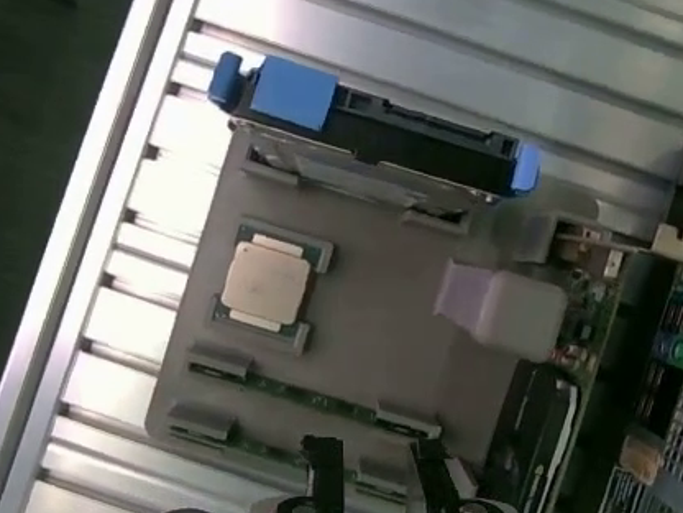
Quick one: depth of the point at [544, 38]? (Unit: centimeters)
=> Roughly 38.2 cm from the viewpoint.
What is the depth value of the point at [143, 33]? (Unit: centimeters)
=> Somewhere near 37.8 cm.
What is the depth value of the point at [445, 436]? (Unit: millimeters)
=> Around 376 mm.
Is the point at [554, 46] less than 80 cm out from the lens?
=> Yes.
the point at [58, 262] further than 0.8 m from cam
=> No.
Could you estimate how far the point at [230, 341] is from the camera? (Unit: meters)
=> About 0.372 m from the camera.
